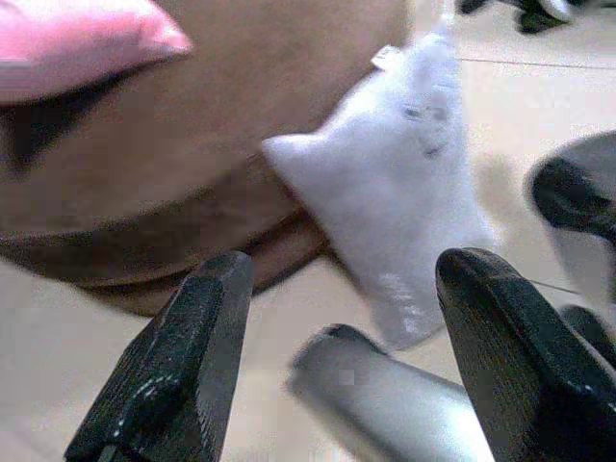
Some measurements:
Is the spot at pixel (585, 234) at a shallower depth than the spot at pixel (230, 32)? Write 1 for yes and 0 for no. 1
How far is the spot at pixel (230, 32) to the spot at pixel (392, 192)? Answer in a sentence. The spot at pixel (230, 32) and the spot at pixel (392, 192) sit about 0.291m from each other.
I'd like the distance from the camera to the spot at pixel (402, 174). Answer in a sentence. In camera coordinates, the spot at pixel (402, 174) has a depth of 0.459m.
What is the distance between the spot at pixel (88, 215) and the spot at pixel (436, 111), measured point to point? Answer in a sentence. The 3D distance between the spot at pixel (88, 215) and the spot at pixel (436, 111) comes to 0.413m.
In this picture, how far from the camera is the spot at pixel (418, 97)? Answer in a sentence. The spot at pixel (418, 97) appears at a camera distance of 0.449m.
Compute the depth of the spot at pixel (436, 111) in camera coordinates. Answer in a sentence. From the viewpoint of this photo, the spot at pixel (436, 111) is 0.458m away.
Say the depth of the spot at pixel (392, 192). Answer in a sentence. The spot at pixel (392, 192) has a depth from the camera of 0.465m.
how far apart the spot at pixel (402, 174) and the spot at pixel (585, 234)
Answer in a sentence. The distance from the spot at pixel (402, 174) to the spot at pixel (585, 234) is 0.204m.
